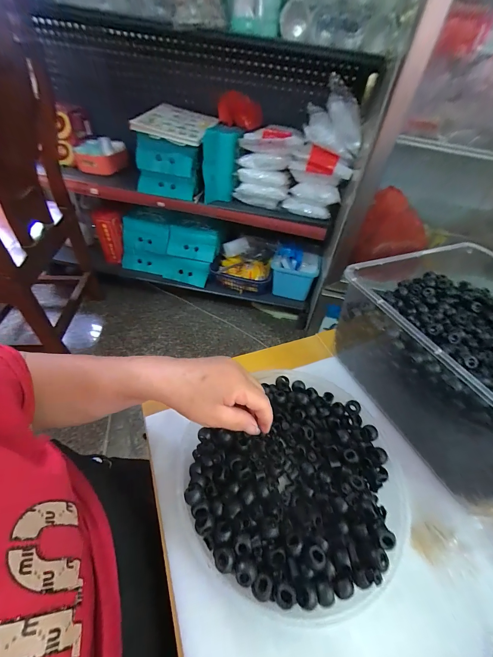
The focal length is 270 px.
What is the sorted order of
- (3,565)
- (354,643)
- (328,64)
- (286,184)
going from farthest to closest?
1. (328,64)
2. (286,184)
3. (354,643)
4. (3,565)

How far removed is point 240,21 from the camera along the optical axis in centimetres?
106.2

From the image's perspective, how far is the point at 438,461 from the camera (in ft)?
1.017

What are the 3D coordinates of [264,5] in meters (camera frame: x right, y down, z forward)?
(0.077, -1.380, 1.156)

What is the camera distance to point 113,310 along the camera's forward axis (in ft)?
4.308

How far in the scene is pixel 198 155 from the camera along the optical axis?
1010mm

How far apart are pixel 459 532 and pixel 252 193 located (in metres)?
1.040

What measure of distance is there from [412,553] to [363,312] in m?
0.267

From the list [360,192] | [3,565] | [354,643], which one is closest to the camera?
[3,565]

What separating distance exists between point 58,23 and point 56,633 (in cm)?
286.9

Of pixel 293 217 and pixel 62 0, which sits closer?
pixel 293 217

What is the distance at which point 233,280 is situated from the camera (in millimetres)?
1128

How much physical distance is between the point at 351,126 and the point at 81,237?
126.7 centimetres

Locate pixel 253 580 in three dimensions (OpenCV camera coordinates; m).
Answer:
(0.006, 0.203, 0.217)

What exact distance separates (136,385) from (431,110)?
1408 millimetres

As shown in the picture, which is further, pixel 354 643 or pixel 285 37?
pixel 285 37

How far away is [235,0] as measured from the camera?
120.4 cm

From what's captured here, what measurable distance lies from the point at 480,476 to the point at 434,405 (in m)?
0.075

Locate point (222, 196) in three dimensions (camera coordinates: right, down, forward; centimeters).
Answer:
(-9.7, -53.2, 108.6)

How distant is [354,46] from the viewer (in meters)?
1.014

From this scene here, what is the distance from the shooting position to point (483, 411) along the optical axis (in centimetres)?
25.9

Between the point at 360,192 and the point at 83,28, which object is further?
the point at 83,28

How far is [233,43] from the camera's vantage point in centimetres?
117.7
